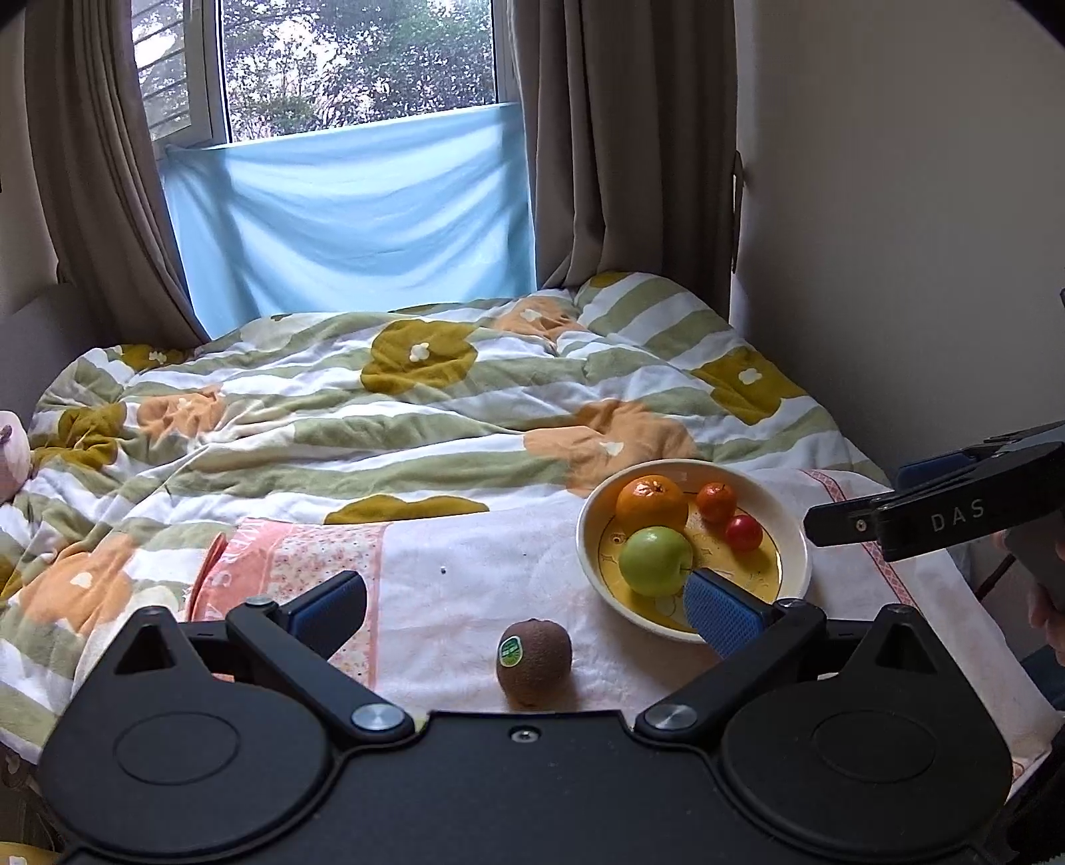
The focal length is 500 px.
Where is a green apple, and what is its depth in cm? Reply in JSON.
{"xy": [656, 557], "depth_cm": 34.1}
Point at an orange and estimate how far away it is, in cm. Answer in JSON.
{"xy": [649, 500], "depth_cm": 38.6}
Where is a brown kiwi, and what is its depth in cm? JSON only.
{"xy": [534, 653], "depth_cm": 30.0}
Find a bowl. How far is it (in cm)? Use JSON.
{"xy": [774, 571], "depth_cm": 37.3}
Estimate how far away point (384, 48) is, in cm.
102.6
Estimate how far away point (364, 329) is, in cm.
110.0
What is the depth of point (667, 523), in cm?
38.3
